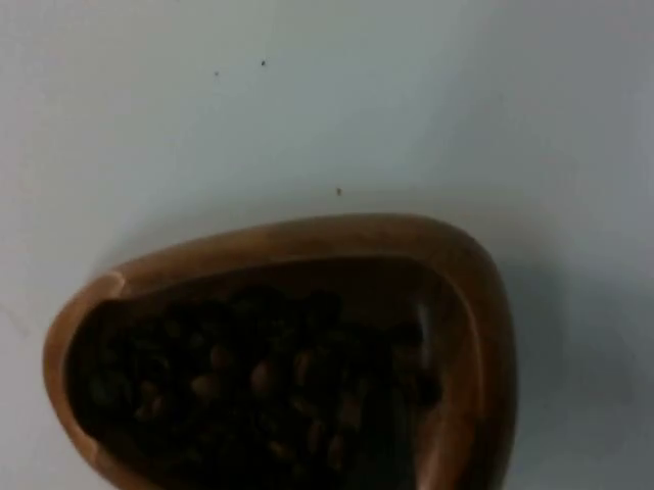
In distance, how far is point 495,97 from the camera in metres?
0.15

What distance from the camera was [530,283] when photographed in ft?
0.48

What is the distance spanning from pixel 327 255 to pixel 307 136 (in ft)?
0.12

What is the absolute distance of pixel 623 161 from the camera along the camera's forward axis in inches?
5.78

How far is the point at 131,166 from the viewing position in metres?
0.15

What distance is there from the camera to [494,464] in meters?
0.13

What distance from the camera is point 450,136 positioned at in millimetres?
150

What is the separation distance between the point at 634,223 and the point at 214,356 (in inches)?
3.98

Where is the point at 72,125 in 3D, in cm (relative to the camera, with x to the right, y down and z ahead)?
(-6.3, -3.4, 15.6)

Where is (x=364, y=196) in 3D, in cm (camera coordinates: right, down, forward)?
(0.9, -1.6, 15.0)

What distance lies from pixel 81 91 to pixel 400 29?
0.263 feet

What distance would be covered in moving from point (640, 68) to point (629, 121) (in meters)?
0.01

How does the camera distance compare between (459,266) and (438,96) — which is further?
(438,96)

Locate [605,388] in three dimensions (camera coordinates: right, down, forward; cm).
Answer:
(6.4, 2.9, 14.4)

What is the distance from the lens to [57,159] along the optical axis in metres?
0.16

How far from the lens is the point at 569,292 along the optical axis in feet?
0.48

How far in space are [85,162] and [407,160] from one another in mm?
79

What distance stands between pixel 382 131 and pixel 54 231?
0.08 meters

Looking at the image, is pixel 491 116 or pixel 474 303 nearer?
pixel 474 303

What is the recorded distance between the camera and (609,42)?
149mm
